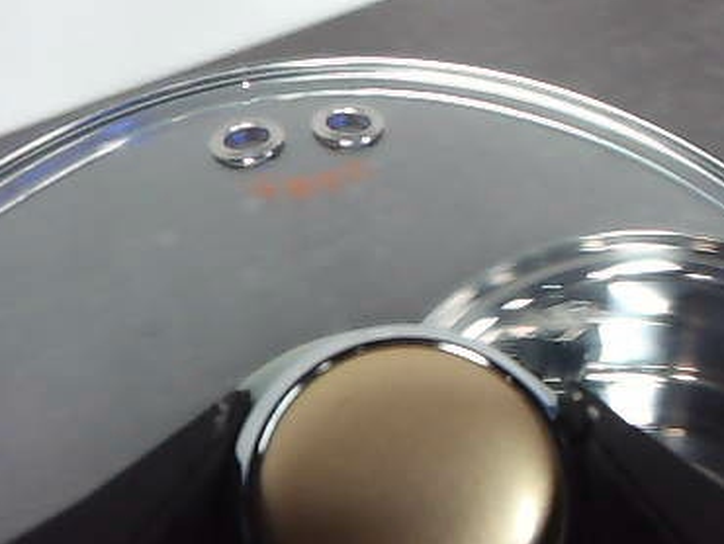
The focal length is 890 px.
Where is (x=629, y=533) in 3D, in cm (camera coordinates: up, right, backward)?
(-2.9, 3.0, -9.9)

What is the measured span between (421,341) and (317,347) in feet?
0.04

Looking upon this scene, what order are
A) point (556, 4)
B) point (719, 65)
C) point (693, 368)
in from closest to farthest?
point (693, 368)
point (719, 65)
point (556, 4)

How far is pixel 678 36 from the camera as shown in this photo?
72.2 cm

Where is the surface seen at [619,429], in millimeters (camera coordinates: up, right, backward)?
(-20, 33, -112)

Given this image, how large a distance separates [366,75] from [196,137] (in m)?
0.04

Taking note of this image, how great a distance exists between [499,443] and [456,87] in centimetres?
12.4

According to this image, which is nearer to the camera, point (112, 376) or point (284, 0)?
point (112, 376)

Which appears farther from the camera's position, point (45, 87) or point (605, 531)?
point (45, 87)

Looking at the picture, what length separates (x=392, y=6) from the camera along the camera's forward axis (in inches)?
33.15

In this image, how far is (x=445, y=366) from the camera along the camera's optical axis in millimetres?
114

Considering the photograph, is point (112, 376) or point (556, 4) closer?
point (112, 376)

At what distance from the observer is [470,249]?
0.632ft

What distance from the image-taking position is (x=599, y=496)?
0.353 ft

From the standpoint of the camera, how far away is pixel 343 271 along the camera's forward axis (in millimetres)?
193

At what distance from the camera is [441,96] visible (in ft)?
0.70

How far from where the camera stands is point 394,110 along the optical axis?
0.21 m

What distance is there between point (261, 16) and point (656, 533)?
0.79 m

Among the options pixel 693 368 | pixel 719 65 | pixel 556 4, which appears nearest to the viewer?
pixel 693 368

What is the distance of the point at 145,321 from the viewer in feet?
0.62

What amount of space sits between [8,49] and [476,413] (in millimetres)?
746

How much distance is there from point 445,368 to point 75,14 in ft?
2.39

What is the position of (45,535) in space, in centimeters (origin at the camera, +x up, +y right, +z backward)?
(-2.6, -3.1, -9.1)
